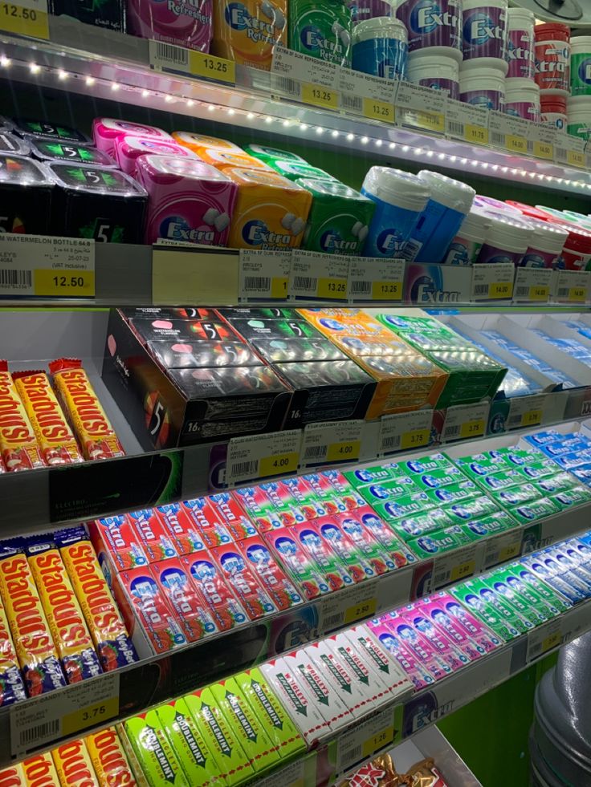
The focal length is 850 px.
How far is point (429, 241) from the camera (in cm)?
68.4
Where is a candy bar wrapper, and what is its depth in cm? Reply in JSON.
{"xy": [63, 612], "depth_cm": 55.0}
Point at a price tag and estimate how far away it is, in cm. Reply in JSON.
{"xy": [63, 713], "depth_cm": 47.1}
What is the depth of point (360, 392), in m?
0.589
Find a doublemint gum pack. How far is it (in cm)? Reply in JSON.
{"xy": [219, 736], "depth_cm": 60.5}
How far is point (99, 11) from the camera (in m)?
0.521
